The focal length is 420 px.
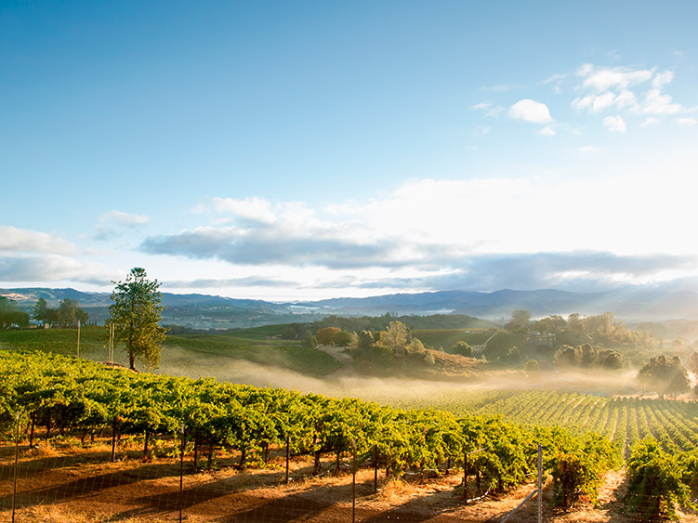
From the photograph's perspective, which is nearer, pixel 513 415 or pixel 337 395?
pixel 513 415

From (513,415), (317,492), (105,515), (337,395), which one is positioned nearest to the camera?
(105,515)

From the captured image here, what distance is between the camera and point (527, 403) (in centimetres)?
7268

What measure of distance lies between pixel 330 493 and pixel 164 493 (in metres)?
6.16

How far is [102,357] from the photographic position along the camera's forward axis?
6658 centimetres

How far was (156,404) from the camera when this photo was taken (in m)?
18.9

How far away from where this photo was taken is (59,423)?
764 inches

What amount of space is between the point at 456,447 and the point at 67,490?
14786 mm

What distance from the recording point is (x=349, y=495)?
16.5 meters

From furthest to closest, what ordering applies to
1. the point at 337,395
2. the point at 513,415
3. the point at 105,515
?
the point at 337,395 > the point at 513,415 > the point at 105,515

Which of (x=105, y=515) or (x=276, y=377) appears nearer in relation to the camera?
(x=105, y=515)

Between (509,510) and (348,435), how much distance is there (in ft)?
21.7

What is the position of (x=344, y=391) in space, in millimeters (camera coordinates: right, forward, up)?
(-735, 78552, -24335)

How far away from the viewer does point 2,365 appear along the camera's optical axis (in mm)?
26372

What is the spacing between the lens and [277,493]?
16.5m

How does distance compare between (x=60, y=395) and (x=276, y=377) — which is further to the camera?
(x=276, y=377)

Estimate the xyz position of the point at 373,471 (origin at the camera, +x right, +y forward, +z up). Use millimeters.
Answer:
(1180, 20053, -10034)

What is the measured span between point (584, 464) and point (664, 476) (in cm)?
257

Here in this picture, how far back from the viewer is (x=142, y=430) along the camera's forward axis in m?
19.2

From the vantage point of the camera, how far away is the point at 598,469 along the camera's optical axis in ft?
52.3

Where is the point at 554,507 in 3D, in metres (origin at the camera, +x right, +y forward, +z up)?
(8.01, 16.09, -9.62)

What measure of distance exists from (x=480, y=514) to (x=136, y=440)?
1706cm

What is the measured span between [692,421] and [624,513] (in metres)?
59.4
